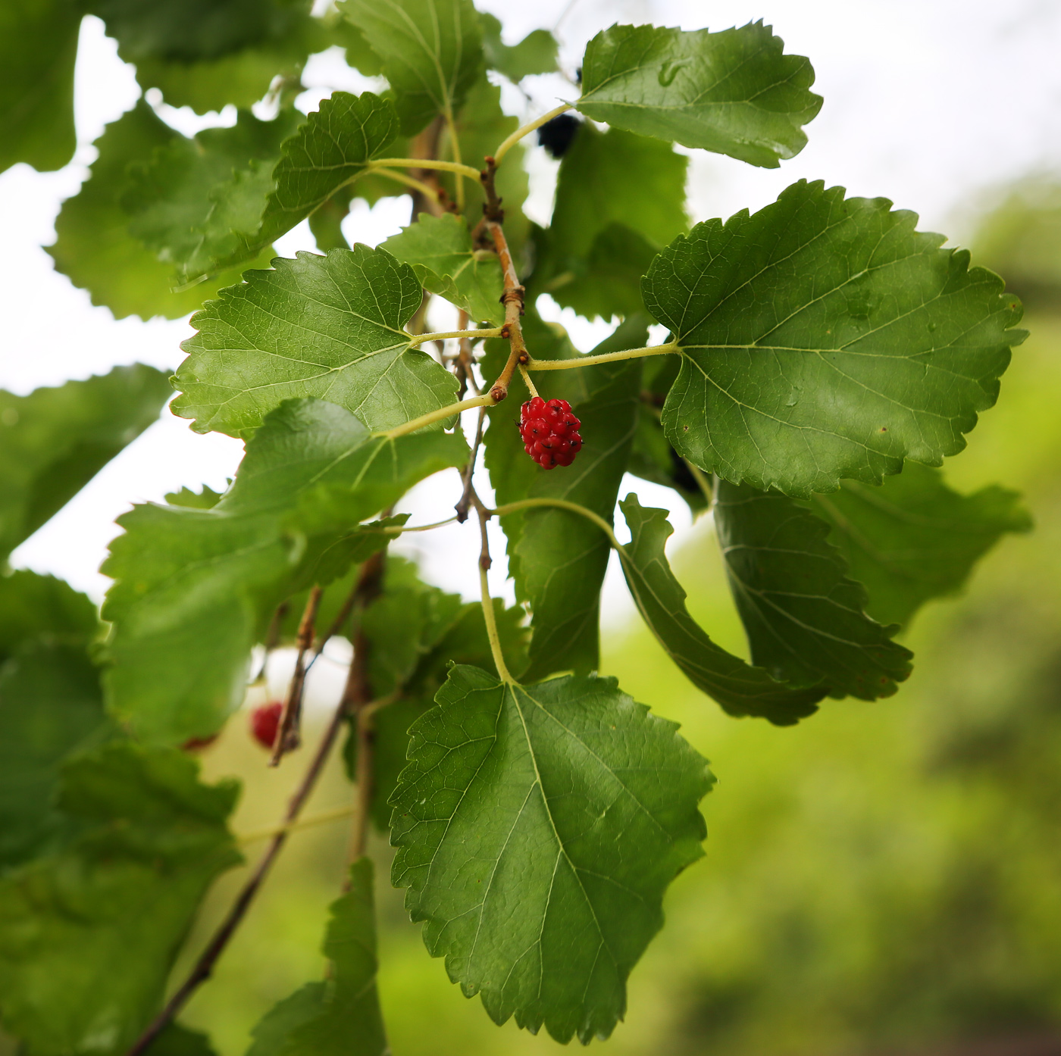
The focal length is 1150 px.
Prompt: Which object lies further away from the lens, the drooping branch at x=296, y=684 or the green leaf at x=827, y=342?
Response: the drooping branch

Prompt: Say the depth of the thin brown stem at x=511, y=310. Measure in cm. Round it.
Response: around 23 cm

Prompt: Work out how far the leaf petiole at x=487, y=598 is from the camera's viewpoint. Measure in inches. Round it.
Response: around 10 in

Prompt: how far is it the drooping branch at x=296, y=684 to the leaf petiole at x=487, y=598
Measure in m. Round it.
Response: around 0.06 m

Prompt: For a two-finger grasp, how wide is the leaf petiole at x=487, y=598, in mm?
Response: around 2 mm

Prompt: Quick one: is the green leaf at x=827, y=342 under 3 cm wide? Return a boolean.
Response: false

